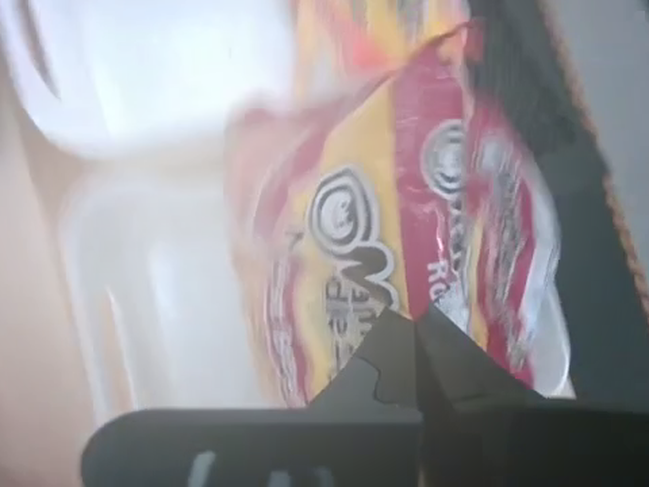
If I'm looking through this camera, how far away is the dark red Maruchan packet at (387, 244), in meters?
Around 0.100 meters.

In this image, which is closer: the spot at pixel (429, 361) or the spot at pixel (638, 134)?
The spot at pixel (429, 361), I think.

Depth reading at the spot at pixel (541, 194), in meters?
Its depth is about 0.168 meters.

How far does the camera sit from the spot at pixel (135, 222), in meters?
Around 0.255 meters.

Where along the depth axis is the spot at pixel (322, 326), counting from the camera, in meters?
Somewhere near 0.119 meters.

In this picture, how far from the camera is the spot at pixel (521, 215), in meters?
0.166 meters.

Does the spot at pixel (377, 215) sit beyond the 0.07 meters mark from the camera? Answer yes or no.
Yes.

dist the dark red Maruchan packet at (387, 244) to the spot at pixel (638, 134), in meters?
About 1.477 meters apart.

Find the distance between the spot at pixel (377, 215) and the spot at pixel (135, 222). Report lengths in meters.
Somewhere around 0.194 meters.

